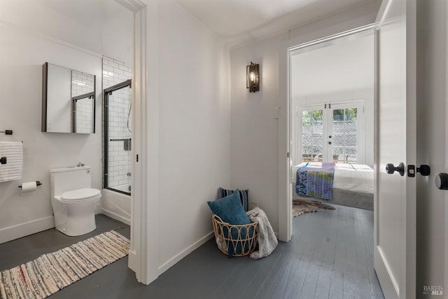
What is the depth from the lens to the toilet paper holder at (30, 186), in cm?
235.9
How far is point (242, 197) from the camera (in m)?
2.31
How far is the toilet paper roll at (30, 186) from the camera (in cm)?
224.4
